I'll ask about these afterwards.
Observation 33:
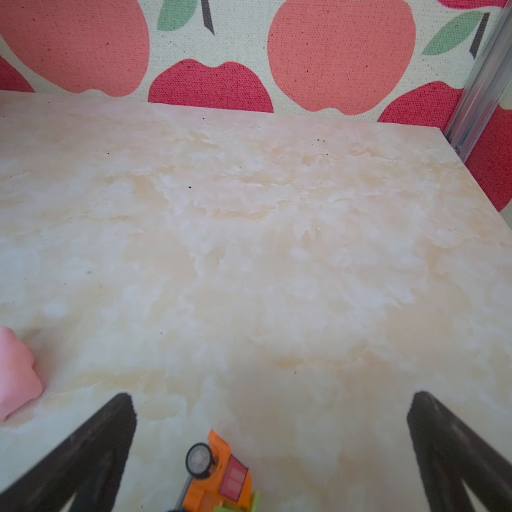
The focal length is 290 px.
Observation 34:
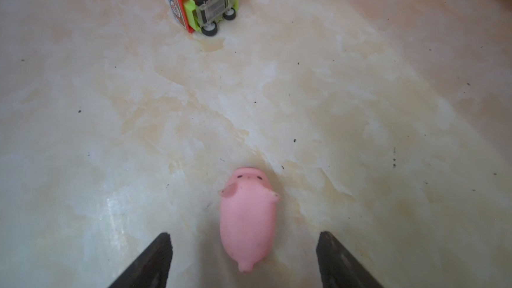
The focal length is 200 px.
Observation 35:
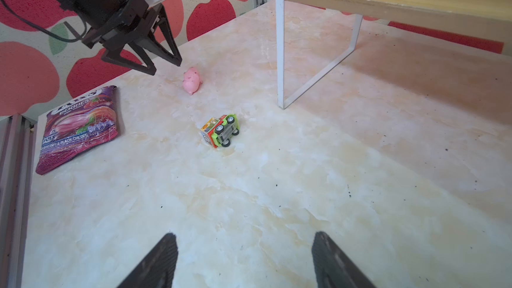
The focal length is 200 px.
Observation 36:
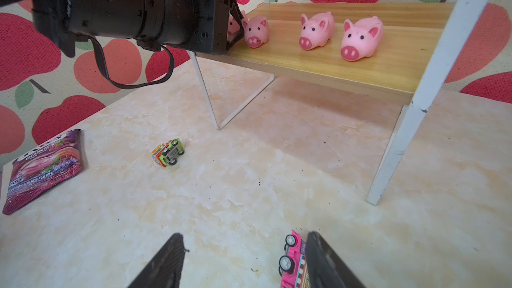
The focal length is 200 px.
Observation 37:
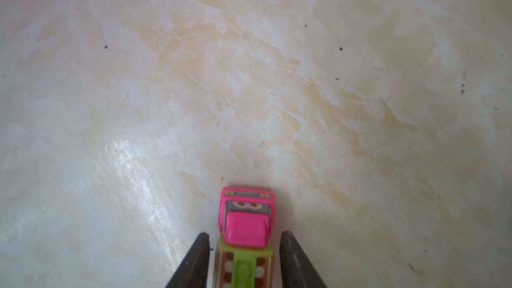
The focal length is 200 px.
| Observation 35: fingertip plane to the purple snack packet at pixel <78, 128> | 0.236 m |
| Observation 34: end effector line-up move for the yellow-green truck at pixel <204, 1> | left 0.030 m, up 0.103 m |
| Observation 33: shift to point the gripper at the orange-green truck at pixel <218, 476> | left 0.021 m, down 0.039 m |
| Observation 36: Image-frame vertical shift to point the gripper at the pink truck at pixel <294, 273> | down |
